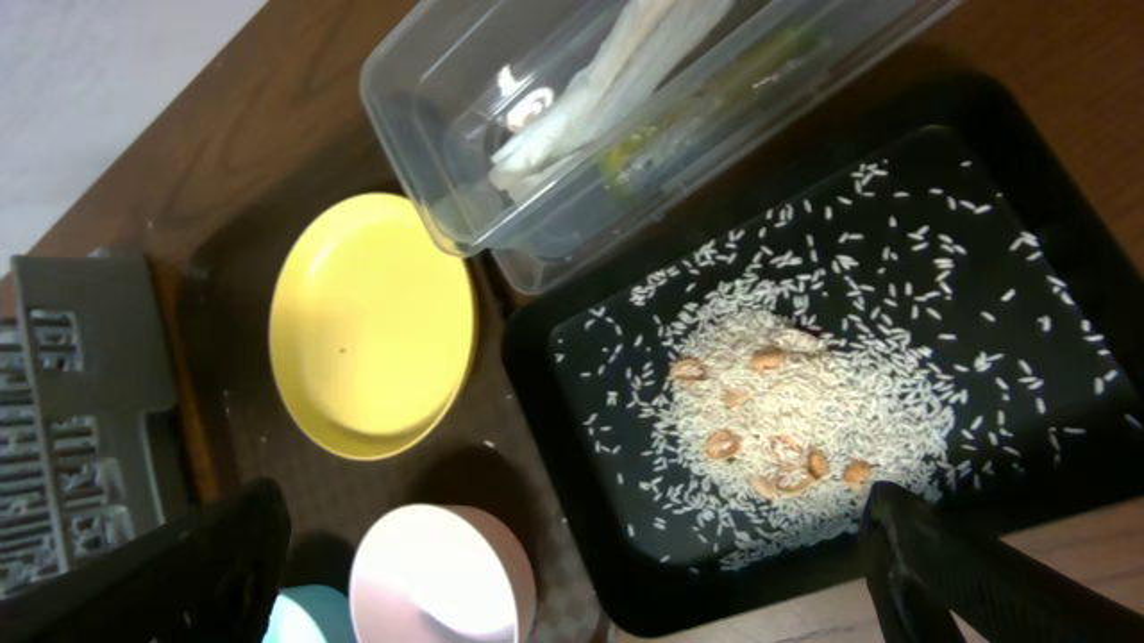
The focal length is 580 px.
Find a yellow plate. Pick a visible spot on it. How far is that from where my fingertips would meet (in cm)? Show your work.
Where the fingertips would meet: pixel (565, 531), depth ≈ 9.5 cm
Yellow plate: pixel (370, 309), depth ≈ 42.2 cm
Ahead = object depth - fingertip depth = 42.2 - 9.5 = 32.7 cm
Right of the fingertips ≈ -14.2 cm
Down from the fingertips ≈ -4.1 cm
Straight-line distance = √(ahead² + right² + down²) = √(32.7² + (-14.2)² + (-4.1)²) = 35.9 cm
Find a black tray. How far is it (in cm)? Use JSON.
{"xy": [955, 124], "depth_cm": 27.4}
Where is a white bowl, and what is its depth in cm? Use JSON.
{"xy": [442, 586], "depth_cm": 37.9}
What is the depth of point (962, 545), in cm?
7.3
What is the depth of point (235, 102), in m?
0.513
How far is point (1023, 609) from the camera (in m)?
0.062
